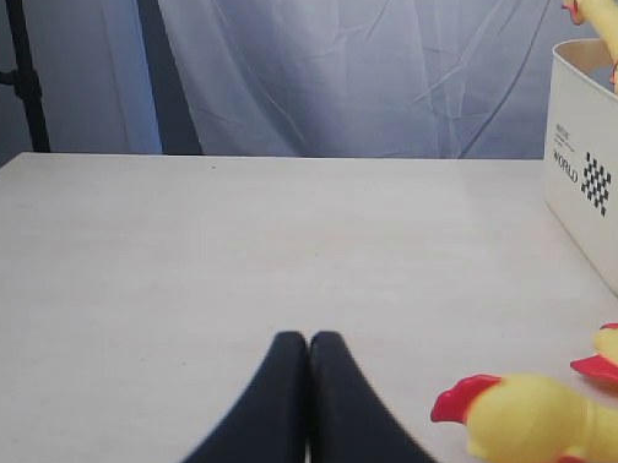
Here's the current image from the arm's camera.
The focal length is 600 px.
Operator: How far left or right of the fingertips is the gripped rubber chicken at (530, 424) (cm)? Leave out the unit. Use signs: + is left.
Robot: -10.7
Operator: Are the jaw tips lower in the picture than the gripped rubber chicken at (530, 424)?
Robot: no
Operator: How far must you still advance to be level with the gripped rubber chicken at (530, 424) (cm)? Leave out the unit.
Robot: 13.9
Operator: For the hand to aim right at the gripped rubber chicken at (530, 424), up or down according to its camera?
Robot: down
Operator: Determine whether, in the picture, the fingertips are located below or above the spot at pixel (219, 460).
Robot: above
